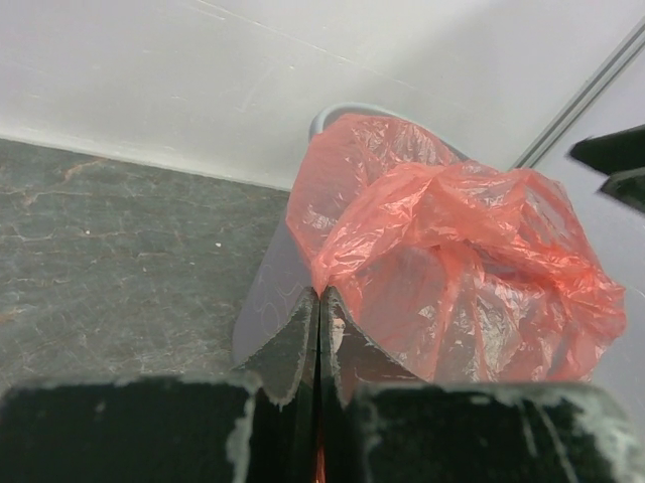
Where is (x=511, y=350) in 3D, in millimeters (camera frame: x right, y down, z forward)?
(108, 63, 247)

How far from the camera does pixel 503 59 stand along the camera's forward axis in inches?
29.33

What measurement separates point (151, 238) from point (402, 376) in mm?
516

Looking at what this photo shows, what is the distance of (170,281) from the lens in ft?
1.669

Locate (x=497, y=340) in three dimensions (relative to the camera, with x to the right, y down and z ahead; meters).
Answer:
(0.099, 0.057, 0.246)

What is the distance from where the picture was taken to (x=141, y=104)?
603 mm

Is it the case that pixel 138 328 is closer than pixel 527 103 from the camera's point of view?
Yes

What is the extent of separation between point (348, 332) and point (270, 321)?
31.4 cm

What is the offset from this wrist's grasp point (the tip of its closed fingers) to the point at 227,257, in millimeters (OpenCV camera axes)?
(-125, 2, 428)

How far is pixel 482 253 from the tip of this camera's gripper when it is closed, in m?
0.134

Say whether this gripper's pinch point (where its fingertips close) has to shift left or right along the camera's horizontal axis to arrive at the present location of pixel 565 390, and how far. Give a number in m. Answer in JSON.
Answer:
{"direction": "right", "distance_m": 0.019}

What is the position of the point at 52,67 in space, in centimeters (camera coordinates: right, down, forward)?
(-33.2, -21.4, 53.6)

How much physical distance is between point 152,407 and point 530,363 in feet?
0.854

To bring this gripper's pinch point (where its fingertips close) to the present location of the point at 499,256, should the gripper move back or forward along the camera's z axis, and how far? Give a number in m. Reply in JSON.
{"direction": "forward", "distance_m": 0.100}

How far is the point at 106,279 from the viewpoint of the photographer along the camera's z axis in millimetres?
471

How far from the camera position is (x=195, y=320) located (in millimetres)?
486

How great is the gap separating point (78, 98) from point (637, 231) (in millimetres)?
917

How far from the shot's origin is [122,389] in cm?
3.3

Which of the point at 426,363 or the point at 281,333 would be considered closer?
the point at 281,333

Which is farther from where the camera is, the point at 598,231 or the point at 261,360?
the point at 598,231

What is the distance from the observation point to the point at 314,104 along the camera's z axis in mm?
691

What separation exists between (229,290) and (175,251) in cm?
8.3

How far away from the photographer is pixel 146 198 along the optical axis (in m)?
0.587

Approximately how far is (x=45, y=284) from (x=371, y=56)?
1.741 ft

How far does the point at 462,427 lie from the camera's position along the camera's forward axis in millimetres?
31

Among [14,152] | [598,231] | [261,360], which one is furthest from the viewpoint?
[598,231]

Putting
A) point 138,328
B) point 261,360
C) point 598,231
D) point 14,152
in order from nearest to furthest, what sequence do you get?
point 261,360, point 138,328, point 14,152, point 598,231
